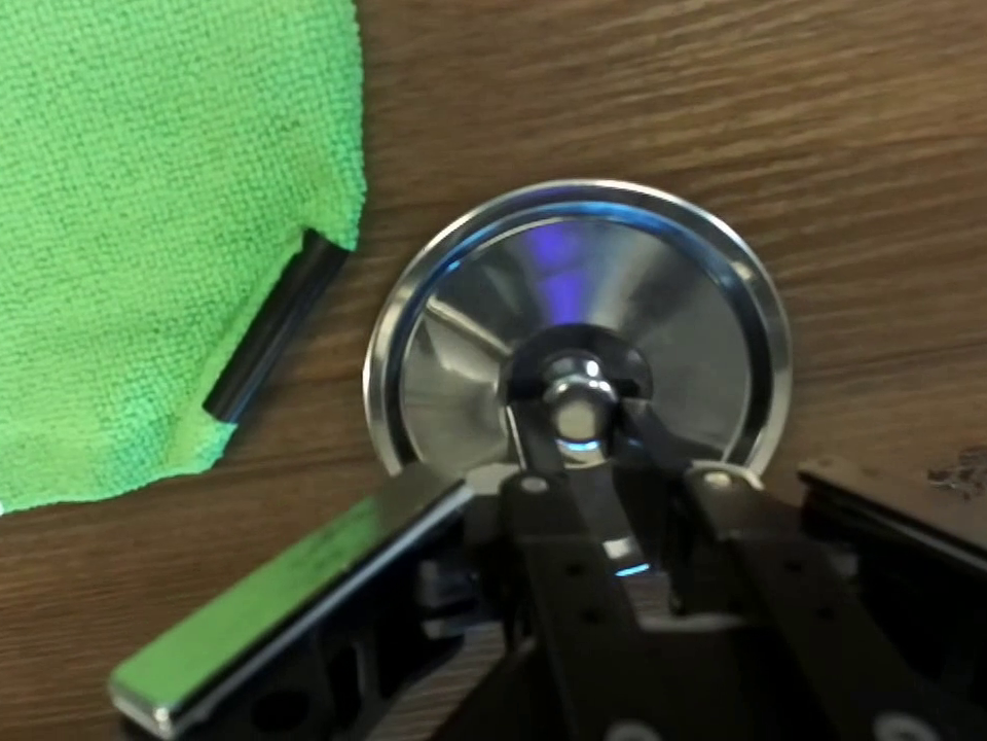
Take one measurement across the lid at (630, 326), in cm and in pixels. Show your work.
Real size: about 9.5 cm
Endpoints: (374, 326), (788, 326)
Size in pixels = 788 - 374 = 414 px
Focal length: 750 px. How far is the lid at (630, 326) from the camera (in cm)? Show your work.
Depth = focal length * real size / size in pixels = 750 * 9.5 / 414 = 17.2 cm
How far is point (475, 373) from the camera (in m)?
0.18
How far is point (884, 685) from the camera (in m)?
0.07
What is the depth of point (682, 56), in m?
0.16
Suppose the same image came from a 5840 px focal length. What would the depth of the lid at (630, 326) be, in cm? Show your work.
Depth = focal length * real size / size in pixels = 5840 * 9.5 / 414 = 134.0 cm
